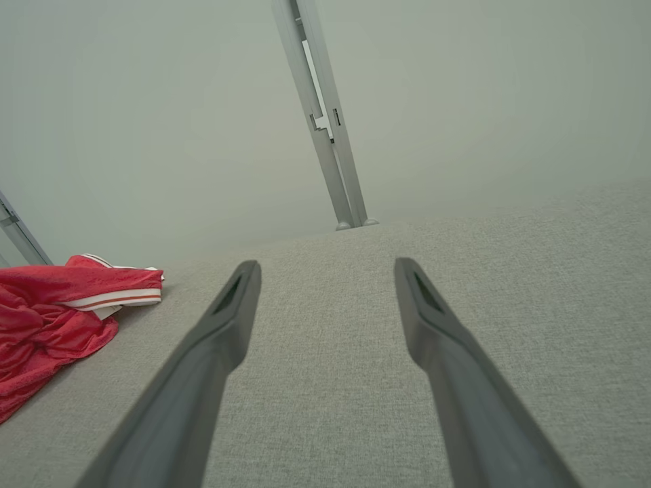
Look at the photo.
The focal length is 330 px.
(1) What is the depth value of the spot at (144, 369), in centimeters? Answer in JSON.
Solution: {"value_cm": 32.5}
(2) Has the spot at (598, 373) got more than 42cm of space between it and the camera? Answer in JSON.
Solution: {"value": false}
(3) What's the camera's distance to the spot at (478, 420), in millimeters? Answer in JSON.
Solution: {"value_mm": 63}
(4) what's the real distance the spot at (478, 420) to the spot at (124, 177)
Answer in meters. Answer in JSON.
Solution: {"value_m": 0.985}
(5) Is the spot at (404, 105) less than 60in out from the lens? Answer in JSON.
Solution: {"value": true}
